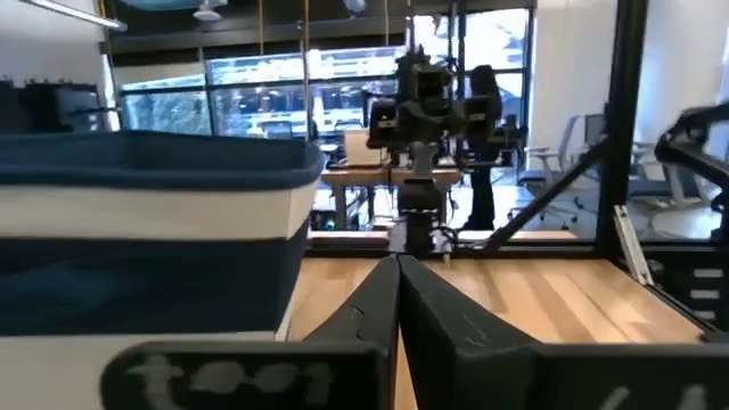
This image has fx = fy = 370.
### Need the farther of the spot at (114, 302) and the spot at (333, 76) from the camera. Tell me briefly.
Probably the spot at (333, 76).

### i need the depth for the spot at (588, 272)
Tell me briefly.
686 mm from the camera.

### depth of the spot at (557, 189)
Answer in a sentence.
It's 738 mm away.

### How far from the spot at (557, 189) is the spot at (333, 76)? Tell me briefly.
Approximately 4211 mm.

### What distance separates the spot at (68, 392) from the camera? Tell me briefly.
Maybe 237 mm.

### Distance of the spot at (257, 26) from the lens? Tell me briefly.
Depth: 4512 mm.

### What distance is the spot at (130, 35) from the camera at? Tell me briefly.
Depth: 4755 mm.

